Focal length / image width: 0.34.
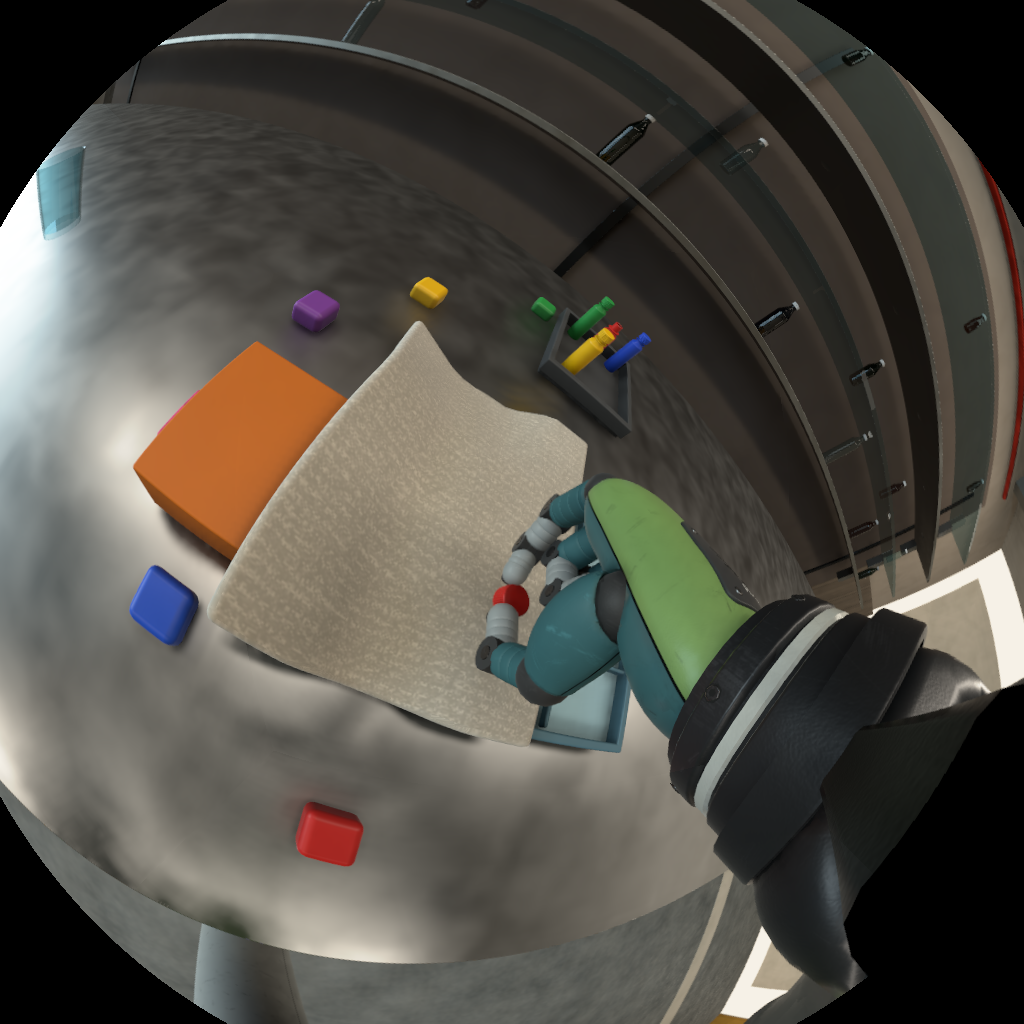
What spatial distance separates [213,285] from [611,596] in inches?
15.41

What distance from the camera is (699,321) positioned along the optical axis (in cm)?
141.4

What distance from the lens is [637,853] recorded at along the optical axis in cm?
22.5

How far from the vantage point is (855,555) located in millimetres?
2270

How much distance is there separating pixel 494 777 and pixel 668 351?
1934 mm

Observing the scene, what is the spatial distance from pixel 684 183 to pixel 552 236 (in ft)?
2.216

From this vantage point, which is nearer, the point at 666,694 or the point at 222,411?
the point at 666,694

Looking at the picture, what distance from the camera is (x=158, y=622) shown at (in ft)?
0.347

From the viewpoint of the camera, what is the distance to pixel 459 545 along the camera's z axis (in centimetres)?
21.5

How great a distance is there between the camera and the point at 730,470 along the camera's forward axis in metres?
0.812

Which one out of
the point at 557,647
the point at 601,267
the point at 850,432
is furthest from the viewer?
the point at 850,432

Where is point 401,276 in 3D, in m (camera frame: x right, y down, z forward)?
(-0.131, -0.278, 0.339)

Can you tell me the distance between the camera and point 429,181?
3.689 ft

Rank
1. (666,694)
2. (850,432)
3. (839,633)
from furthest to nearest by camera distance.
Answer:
(850,432) → (666,694) → (839,633)

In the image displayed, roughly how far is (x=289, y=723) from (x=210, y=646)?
0.061 metres

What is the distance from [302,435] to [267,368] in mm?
54

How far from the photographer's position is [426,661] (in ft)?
0.616

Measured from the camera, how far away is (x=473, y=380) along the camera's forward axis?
337mm

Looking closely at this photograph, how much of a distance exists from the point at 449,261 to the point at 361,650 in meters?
0.496

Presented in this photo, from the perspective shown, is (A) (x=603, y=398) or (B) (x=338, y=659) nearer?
(B) (x=338, y=659)

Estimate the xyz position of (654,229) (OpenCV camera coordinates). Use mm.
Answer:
(635, -1258, 1127)

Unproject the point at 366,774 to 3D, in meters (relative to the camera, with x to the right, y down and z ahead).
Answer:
(-0.086, 0.155, 0.155)

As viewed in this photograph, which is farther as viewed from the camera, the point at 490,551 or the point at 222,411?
the point at 490,551
